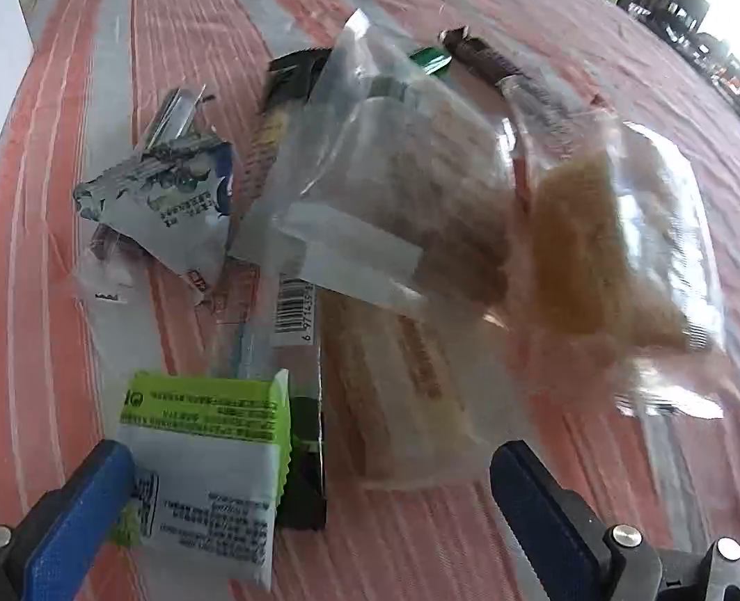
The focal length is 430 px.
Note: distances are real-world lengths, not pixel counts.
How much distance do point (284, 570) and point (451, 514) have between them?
2.16 inches

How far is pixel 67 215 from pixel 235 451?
5.30 inches

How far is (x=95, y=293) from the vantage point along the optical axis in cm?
13.6

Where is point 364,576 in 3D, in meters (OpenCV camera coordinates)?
(0.001, 0.082, 0.109)

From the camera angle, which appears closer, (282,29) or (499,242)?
(499,242)

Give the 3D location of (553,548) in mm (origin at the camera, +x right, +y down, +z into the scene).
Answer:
(41, 51, 74)

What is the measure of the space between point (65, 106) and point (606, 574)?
11.90 inches

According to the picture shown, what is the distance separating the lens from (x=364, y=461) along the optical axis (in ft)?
0.42

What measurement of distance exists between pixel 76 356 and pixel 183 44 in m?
0.22

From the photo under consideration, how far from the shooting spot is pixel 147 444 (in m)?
0.10

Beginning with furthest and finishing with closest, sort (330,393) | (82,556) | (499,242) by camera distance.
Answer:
(499,242), (330,393), (82,556)

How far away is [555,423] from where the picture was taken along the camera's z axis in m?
0.15

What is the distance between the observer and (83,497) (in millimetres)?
69

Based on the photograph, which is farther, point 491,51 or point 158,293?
point 491,51

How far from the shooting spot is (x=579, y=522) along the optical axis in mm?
72

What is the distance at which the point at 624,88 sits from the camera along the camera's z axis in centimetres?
31.1

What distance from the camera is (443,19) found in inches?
11.52

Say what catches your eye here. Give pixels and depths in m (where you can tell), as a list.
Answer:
- green-and-white packet [209,464]: 0.094 m
- blue-and-white pouch [174,205]
- bagged golden loaf [592,254]
